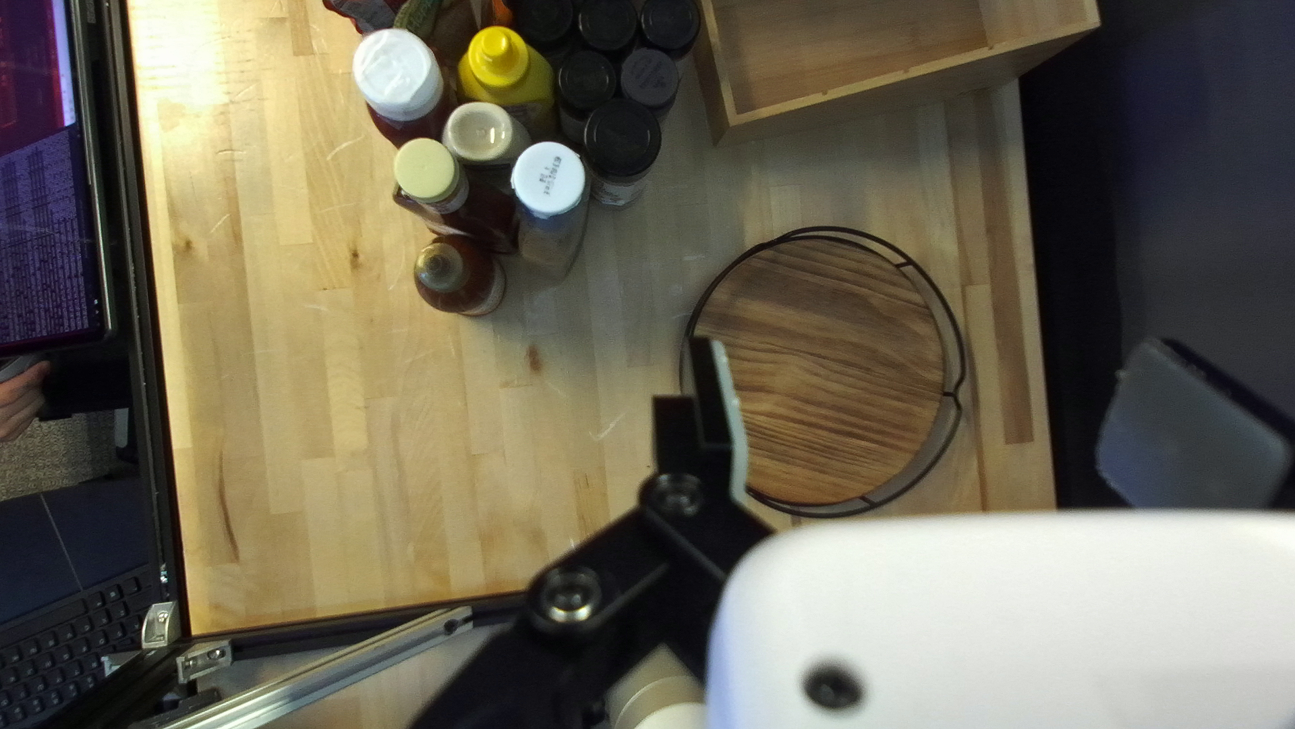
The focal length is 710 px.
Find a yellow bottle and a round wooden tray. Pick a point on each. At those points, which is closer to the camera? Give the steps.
Yellow bottle: pixel (506, 71), depth ≈ 47.6 cm
Round wooden tray: pixel (816, 310), depth ≈ 60.8 cm
Depths: 47.6 < 60.8
Closer to the camera: yellow bottle
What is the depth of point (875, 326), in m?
0.612
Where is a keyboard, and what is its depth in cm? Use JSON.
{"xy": [83, 628], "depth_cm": 75.5}
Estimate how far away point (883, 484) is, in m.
0.614
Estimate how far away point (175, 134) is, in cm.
59.0
